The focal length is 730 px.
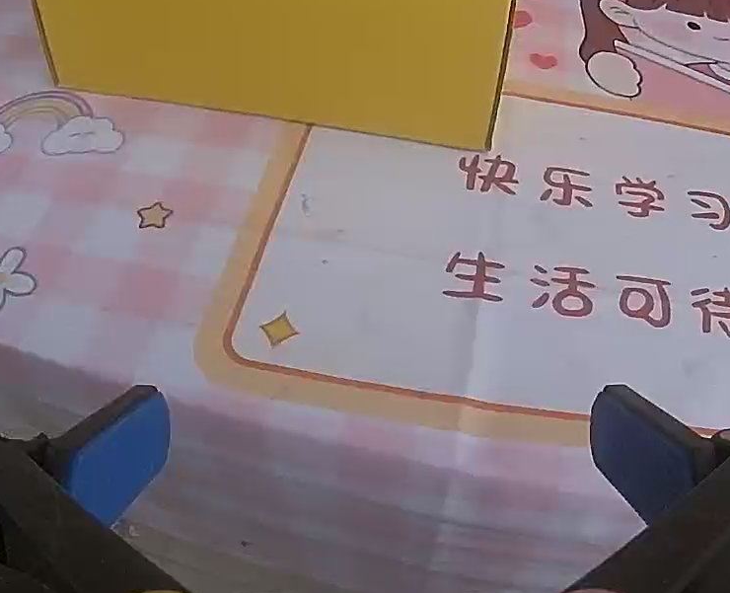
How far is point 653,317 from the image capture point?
293mm

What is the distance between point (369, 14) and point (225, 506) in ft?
0.703

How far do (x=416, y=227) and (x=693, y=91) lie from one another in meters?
0.207

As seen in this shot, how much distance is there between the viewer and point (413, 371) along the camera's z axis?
0.276 metres

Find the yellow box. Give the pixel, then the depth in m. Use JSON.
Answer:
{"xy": [281, 6], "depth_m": 0.305}

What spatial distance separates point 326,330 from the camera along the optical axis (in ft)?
0.941

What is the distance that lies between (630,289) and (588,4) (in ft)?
0.809

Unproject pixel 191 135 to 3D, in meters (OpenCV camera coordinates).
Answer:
(-0.087, -0.079, 0.355)

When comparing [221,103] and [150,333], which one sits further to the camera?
[221,103]

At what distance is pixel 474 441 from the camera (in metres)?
0.259

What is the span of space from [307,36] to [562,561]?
0.247 meters

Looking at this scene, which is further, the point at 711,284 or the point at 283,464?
the point at 711,284

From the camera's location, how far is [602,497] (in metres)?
0.246

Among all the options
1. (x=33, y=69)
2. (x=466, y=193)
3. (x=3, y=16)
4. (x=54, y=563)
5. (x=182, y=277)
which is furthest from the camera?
(x=3, y=16)

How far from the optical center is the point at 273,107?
352mm

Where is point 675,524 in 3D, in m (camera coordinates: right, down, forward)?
(0.032, 0.025, 0.071)

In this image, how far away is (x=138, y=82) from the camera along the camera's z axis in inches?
14.09

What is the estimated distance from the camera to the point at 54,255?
305 millimetres
